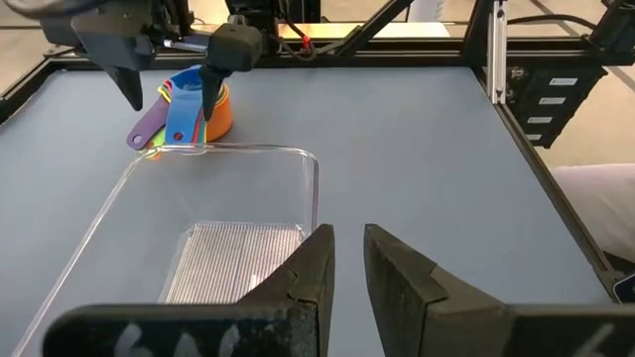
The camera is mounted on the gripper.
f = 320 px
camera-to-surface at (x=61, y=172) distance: 39.2 cm
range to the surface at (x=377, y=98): 48.9 cm
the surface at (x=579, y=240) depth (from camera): 32.0 cm
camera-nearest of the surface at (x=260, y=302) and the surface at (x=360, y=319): The surface at (x=260, y=302)
